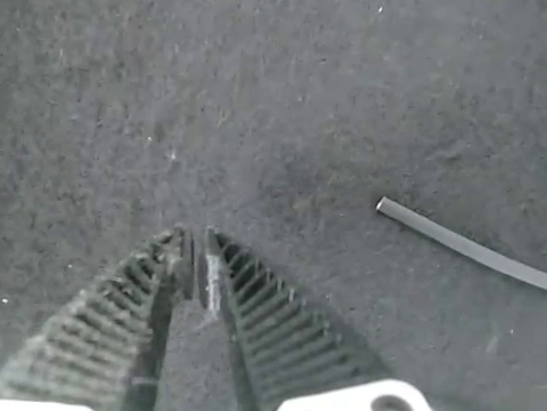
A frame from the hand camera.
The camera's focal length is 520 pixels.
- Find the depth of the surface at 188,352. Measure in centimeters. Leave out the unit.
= 16.5
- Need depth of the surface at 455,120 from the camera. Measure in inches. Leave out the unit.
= 6.0
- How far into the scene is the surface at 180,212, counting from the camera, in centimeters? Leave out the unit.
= 15.4
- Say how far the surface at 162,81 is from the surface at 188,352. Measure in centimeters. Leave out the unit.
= 8.4
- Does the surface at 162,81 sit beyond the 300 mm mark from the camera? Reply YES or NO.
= NO.
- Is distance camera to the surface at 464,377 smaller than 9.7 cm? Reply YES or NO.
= NO.
